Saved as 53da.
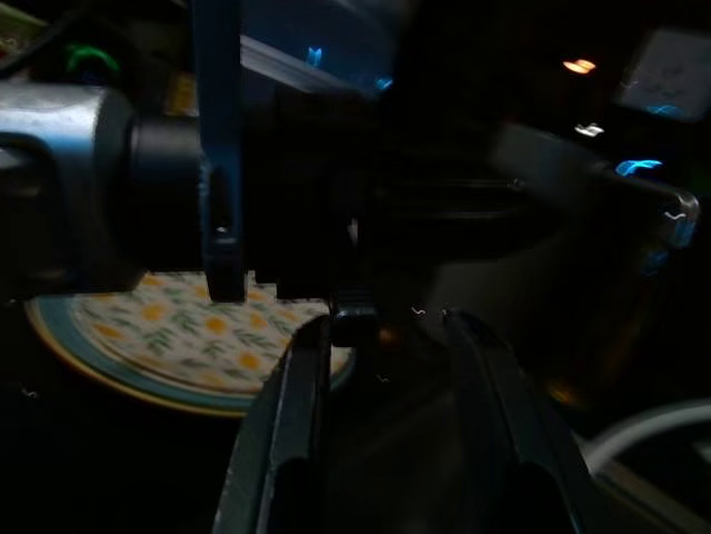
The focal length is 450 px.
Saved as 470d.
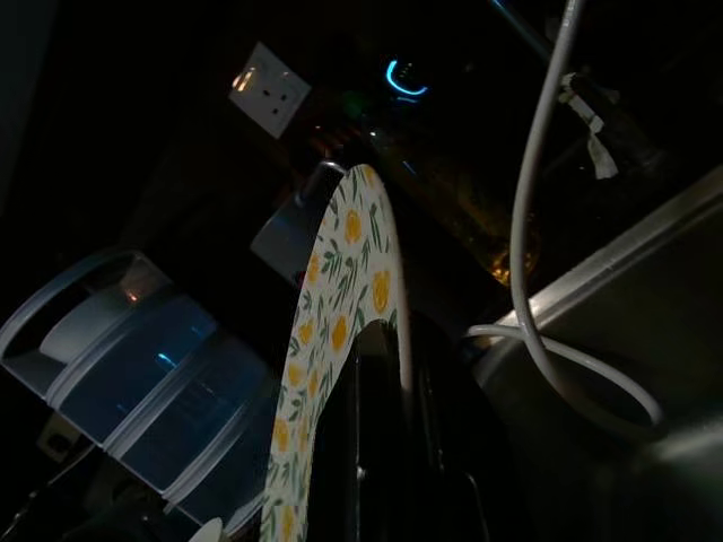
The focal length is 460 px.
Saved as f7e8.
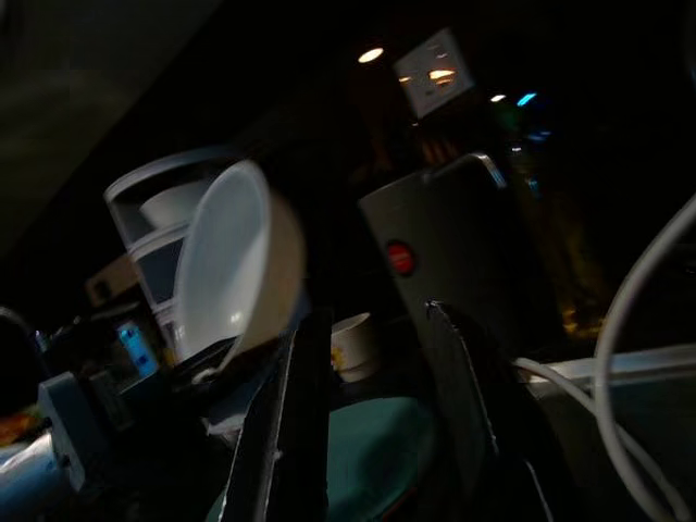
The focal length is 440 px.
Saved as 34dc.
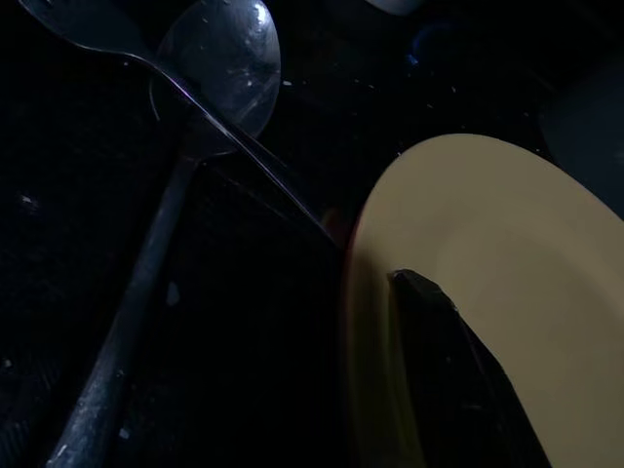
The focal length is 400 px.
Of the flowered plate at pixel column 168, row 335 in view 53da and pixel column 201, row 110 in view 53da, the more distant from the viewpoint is the flowered plate at pixel column 168, row 335 in view 53da.
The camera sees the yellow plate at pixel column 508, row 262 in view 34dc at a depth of 161 mm.
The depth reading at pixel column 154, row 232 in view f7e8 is 636 mm.
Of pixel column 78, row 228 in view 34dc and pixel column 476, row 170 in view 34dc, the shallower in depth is pixel column 78, row 228 in view 34dc.
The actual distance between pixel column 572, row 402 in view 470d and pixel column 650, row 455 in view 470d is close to 228 mm.
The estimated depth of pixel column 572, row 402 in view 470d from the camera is 307 mm.
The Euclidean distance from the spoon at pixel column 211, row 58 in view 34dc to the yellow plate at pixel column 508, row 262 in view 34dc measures 139 mm.
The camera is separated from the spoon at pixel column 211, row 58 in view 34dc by 139 mm.
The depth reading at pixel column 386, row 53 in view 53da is 558 mm.
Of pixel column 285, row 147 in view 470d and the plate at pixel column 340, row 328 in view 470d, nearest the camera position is the plate at pixel column 340, row 328 in view 470d.
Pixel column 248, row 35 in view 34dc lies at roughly 141 mm from the camera.
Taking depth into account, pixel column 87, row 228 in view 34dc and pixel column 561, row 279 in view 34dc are 185 mm apart.
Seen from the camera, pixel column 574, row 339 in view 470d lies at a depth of 446 mm.
